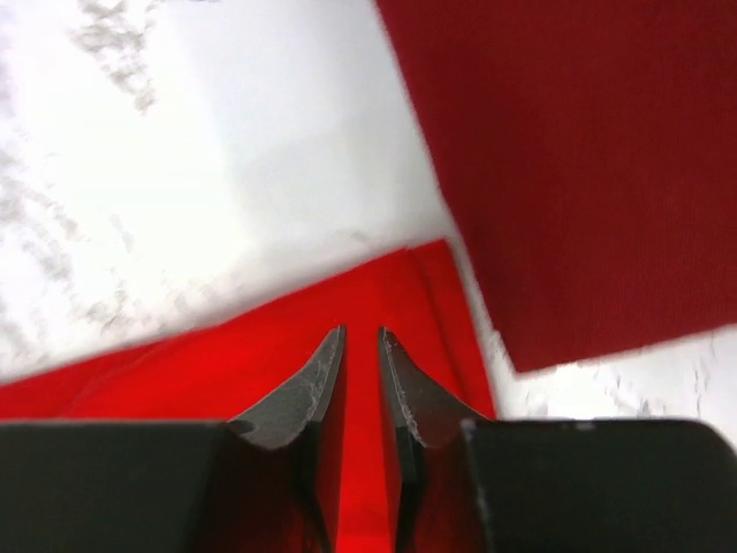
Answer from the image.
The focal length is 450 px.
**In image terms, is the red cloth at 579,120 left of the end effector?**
no

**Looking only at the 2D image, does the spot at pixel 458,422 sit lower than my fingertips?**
yes

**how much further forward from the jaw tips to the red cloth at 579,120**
about 0.021m

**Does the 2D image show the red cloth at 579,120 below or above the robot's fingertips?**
above

